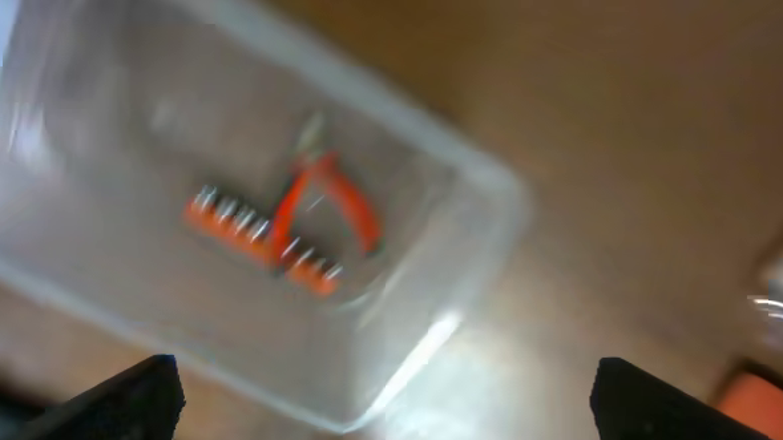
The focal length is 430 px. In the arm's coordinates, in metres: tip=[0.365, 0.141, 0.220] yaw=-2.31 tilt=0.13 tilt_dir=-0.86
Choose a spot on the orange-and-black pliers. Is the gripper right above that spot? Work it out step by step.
Orange-and-black pliers: pixel (315, 158)
Where the gripper would land: (378, 172)
Error right in the image: about -0.046 m
Error up in the image: about 0.010 m
Image right, in the arm's axes = (cos(yaw), sin(yaw)) = (cos(-2.31), sin(-2.31)) = (-0.674, -0.739)
Image up, in the arm's axes = (-sin(yaw), cos(yaw)) = (0.739, -0.674)
Move = error right * image right + error up * image up = -0.046 * (-0.674, -0.739) + 0.010 * (0.739, -0.674) = (0.038, 0.027) m
Target = tip + move = (0.365, 0.141) + (0.038, 0.027) = (0.403, 0.168) m
Length of the move = sqrt(0.038^2 + 0.027^2) = 0.047 m
Lined up (within 0.02 m)? 0.047 >= 0.02, so no
